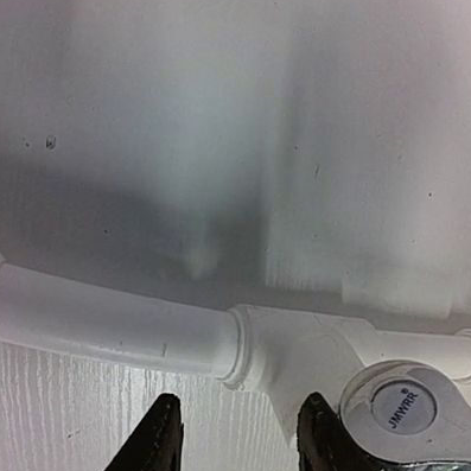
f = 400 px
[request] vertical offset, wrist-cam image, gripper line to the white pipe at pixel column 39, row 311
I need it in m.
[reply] up by 0.009 metres
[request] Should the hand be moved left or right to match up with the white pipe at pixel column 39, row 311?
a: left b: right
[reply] a
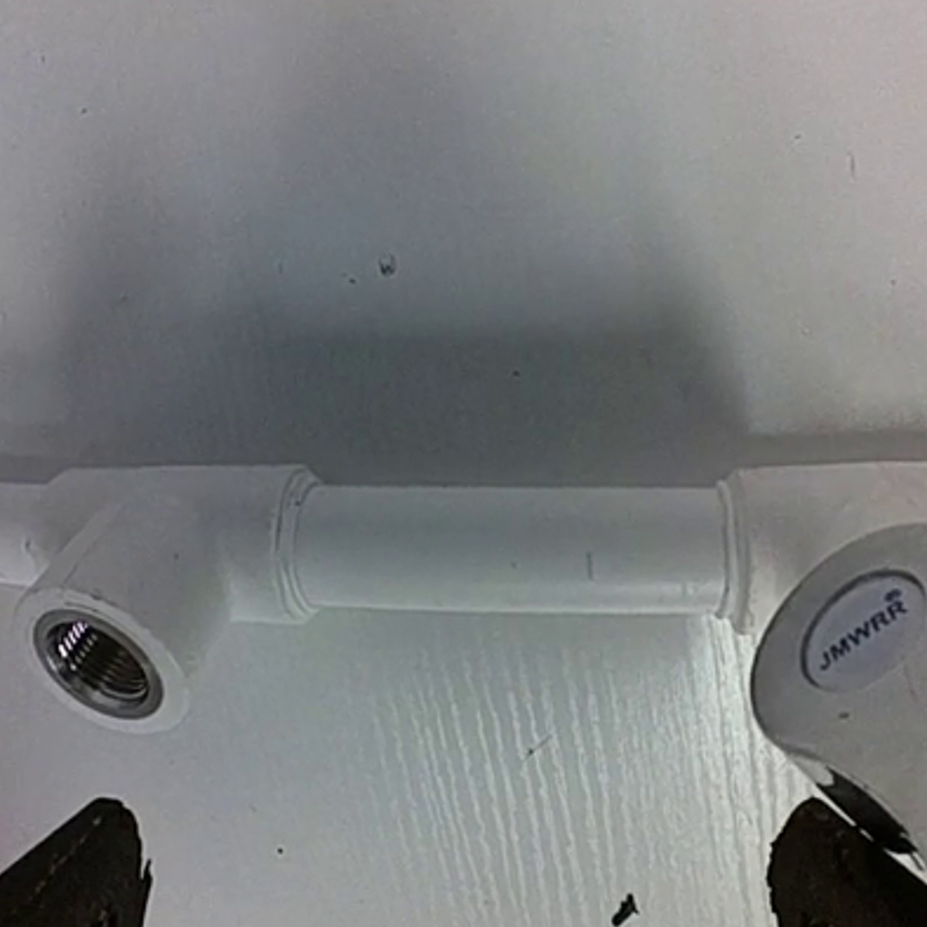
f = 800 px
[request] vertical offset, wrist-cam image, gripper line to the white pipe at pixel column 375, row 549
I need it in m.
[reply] up by 0.002 metres
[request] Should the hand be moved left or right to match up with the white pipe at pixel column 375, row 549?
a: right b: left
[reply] b
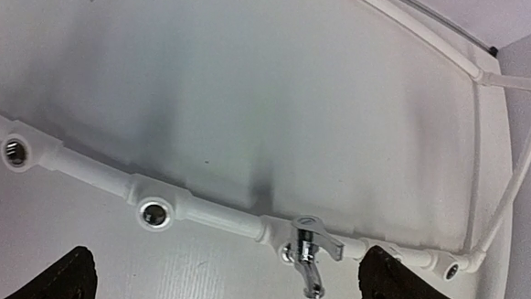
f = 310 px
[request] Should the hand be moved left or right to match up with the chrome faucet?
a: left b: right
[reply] b
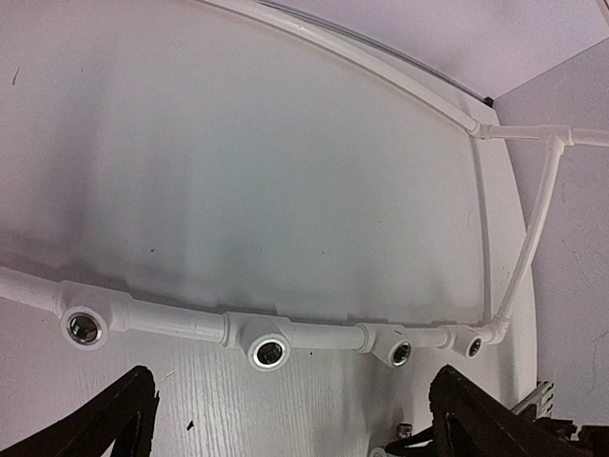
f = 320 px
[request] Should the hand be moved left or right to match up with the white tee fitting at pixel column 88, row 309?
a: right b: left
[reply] b
